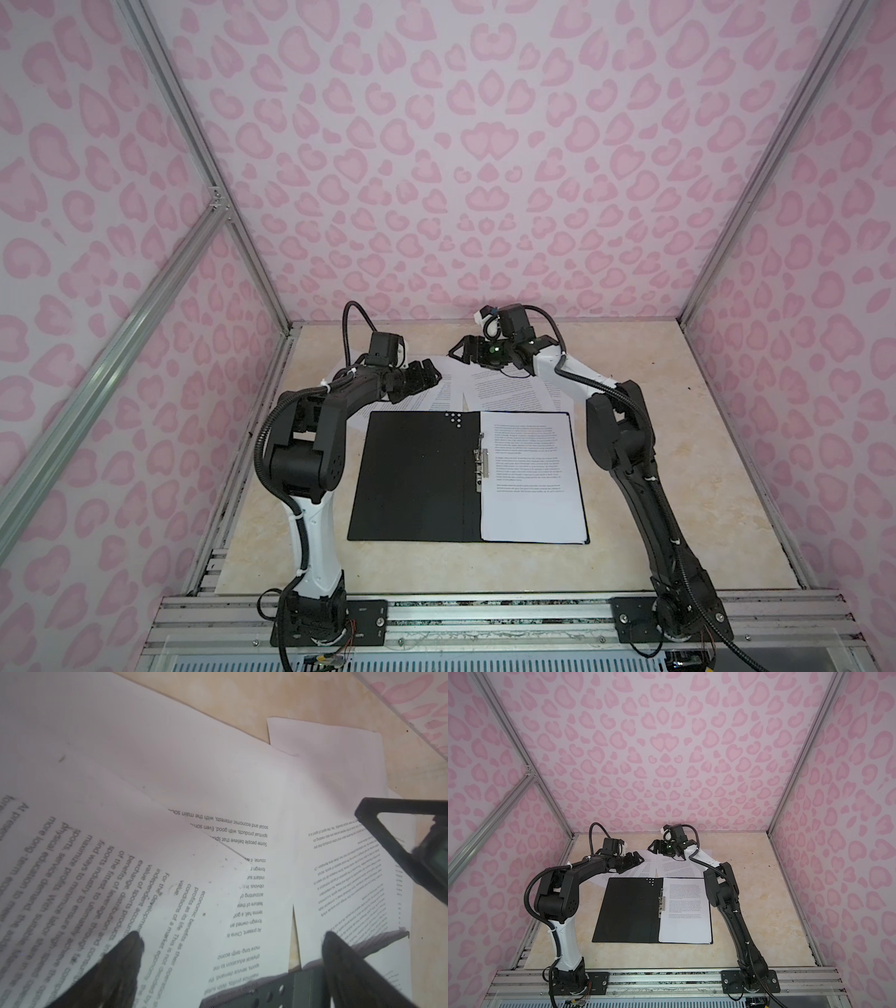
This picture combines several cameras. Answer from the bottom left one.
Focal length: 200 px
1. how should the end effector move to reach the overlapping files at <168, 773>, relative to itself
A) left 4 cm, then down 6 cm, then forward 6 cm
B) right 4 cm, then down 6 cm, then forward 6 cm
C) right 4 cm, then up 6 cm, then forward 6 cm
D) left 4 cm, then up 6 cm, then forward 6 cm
D
